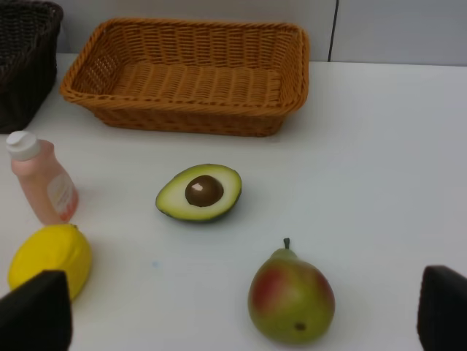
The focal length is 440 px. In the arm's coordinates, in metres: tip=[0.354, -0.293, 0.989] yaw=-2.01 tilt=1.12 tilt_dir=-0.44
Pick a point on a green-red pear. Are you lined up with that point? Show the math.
Green-red pear: pixel (292, 299)
Spot straight below the gripper: below the picture
Error right in the picture ≈ 0.041 m
Error up in the picture ≈ 0.104 m
Picture right, in the arm's axes = (cos(yaw), sin(yaw)) = (cos(-2.01), sin(-2.01)) = (-0.425, -0.905)
Picture up, in the arm's axes = (-sin(yaw), cos(yaw)) = (0.905, -0.425)
Move = error right * picture right + error up * picture up = 0.041 * (-0.425, -0.905) + 0.104 * (0.905, -0.425) = (0.077, -0.081) m
New position = tip + move = (0.354, -0.293) + (0.077, -0.081) = (0.431, -0.374) m
Length of the move = sqrt(0.077^2 + (-0.081)^2) = 0.112 m
Lined up (within 0.02 m)? 0.112 >= 0.02, so no
